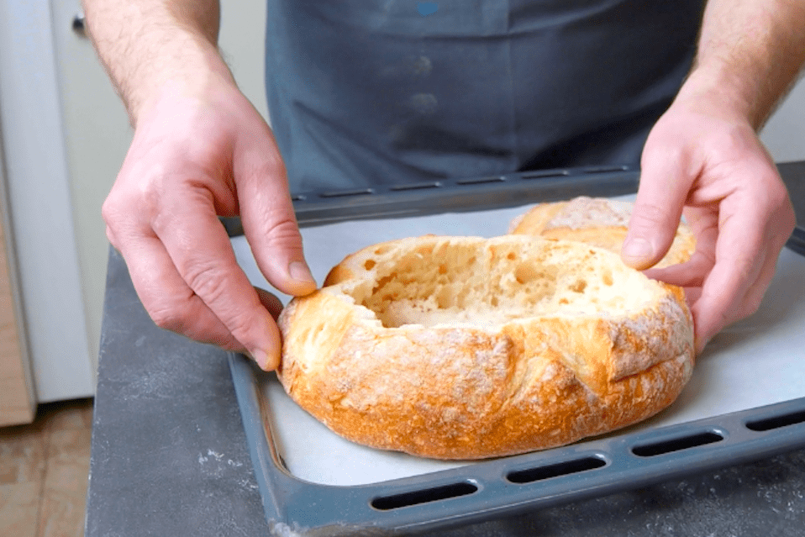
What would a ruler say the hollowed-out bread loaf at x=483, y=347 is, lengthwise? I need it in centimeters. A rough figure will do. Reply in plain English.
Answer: The length of the hollowed-out bread loaf at x=483, y=347 is about 24 cm.
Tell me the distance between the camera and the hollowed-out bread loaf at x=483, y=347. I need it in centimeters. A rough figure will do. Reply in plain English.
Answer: The hollowed-out bread loaf at x=483, y=347 appears at a camera distance of 78 cm.
